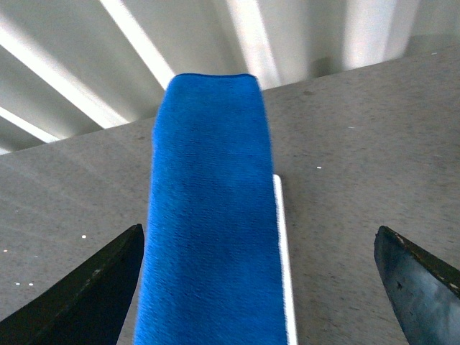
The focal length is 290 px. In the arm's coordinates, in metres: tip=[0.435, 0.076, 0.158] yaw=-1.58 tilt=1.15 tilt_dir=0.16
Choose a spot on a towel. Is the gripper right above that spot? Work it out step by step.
Towel: at (211, 284)
Where the gripper would land: (315, 325)
Offset right in the picture ≈ -0.054 m
Offset up in the picture ≈ 0.009 m
Picture right, in the arm's axes = (cos(yaw), sin(yaw)) = (cos(-1.58), sin(-1.58)) = (-0.009, -1.000)
Picture up, in the arm's axes = (-sin(yaw), cos(yaw)) = (1.000, -0.009)
Move = offset right × picture right + offset up × picture up = -0.054 × (-0.009, -1.000) + 0.009 × (1.000, -0.009) = (0.009, 0.054) m
Target = tip + move = (0.435, 0.076) + (0.009, 0.054) = (0.444, 0.130) m
Distance to move = √(0.009² + 0.054²) = 0.055 m
Lined up (within 0.02 m)? 0.055 ≥ 0.02, so no
